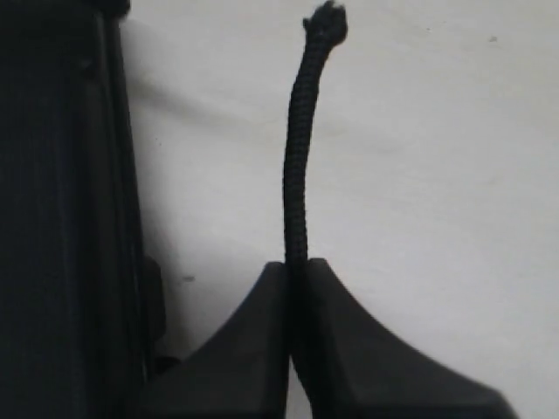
Operator: Say the depth of pixel column 488, row 349.
(A) 8.3 cm (B) 17.3 cm
Robot: (B)
Operator: Pixel column 555, row 113 or pixel column 534, row 401, which one's closer?
(A) pixel column 555, row 113 (B) pixel column 534, row 401
Robot: (B)
Operator: Which is closer: pixel column 58, row 22, pixel column 478, row 220?
(A) pixel column 478, row 220 (B) pixel column 58, row 22
Robot: (B)
Operator: Checking: how far is pixel column 323, row 106 from my camera right now?
(A) 19.6 cm (B) 39.5 cm (C) 9.7 cm
Robot: (A)
Operator: What's the camera's distance to pixel column 516, row 157?
(A) 41.2 cm (B) 19.4 cm
Robot: (B)
